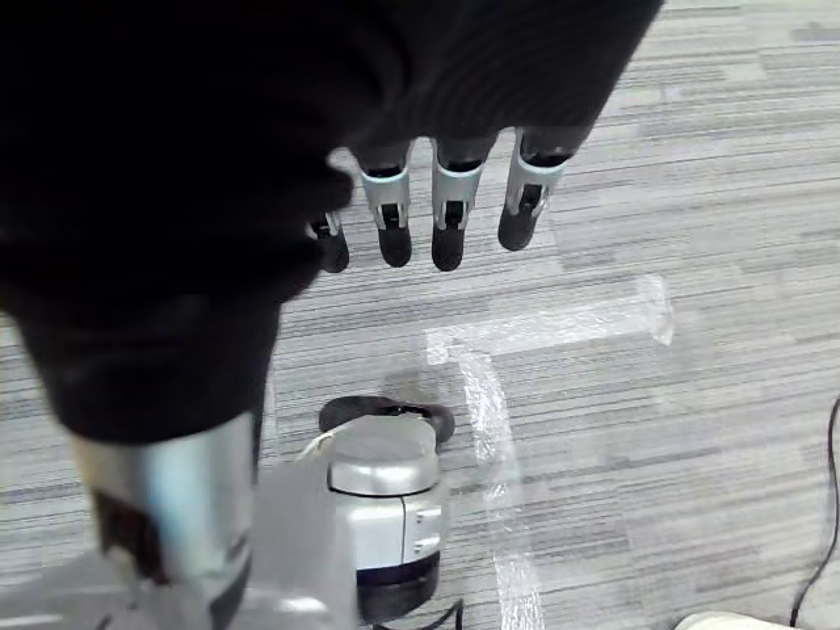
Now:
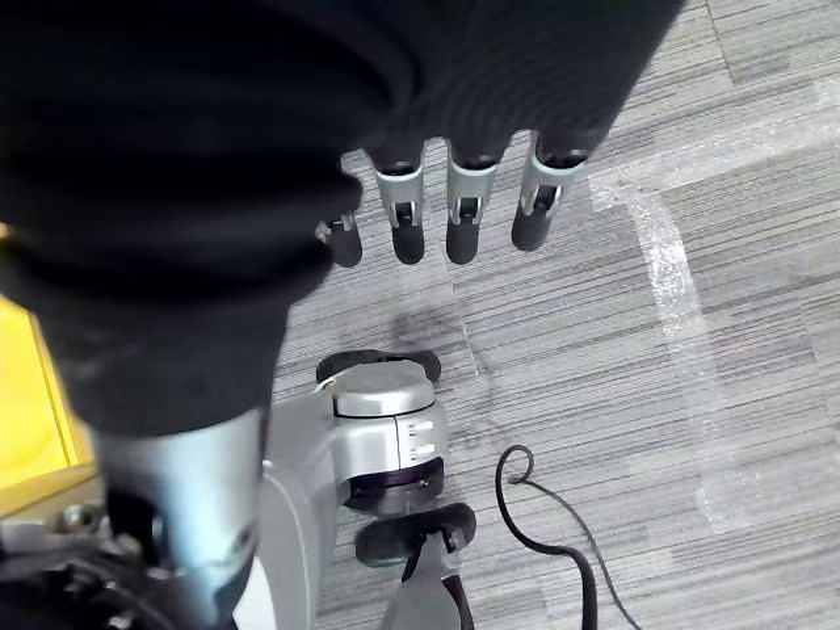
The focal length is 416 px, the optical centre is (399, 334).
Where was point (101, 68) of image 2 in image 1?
on the gripper
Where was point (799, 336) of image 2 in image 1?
[615, 521]
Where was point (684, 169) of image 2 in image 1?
[513, 339]
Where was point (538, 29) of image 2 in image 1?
on the gripper
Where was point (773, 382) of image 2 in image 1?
[588, 569]
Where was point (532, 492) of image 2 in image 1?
out of view
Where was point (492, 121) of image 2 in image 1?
on the gripper
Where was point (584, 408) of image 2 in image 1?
hidden
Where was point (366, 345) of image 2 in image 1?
hidden
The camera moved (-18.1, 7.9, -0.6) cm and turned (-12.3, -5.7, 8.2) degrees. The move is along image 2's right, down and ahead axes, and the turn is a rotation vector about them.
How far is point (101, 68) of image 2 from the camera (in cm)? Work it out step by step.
In image 1: it moves with the camera, so can't triangulate
Depth ≈ 4.3 cm
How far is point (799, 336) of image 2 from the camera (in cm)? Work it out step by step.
In image 1: (615, 521)
Lens distortion: small
Corrected for the turn = (615, 521) rotated by (12.3, 5.7, -8.2) degrees = (673, 395)
Shift in x = 673 - 799 = -126 px
Pixels from centre = 673 - 399 = 274 px
Depth = (focal length × move right - pixels from centre × move ahead) / shift = (416 × (-18.1) - 274 × (-0.6)) / (-126) = (-7529.6 - (-164.4)) / (-126) = -7365.2 / (-126) = 58.5 cm
